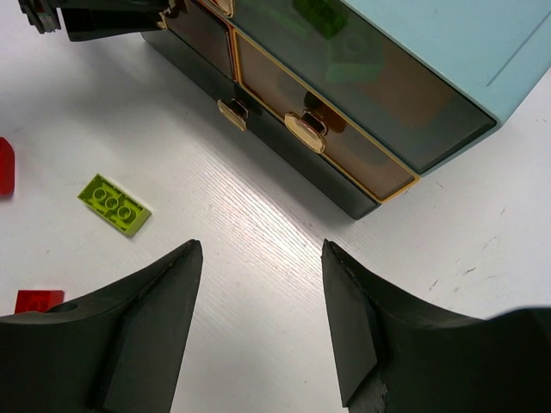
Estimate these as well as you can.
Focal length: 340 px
The drawer knob near x=301, y=128 must be brought in line with the gripper. Does it move left or right in the image? left
Look at the drawer knob near x=301, y=128: is the red lego near x=6, y=151 to its left or its right in the photo? left
Must the yellow-green lego near x=108, y=201 go left or right to be in the horizontal centre of the picture? right
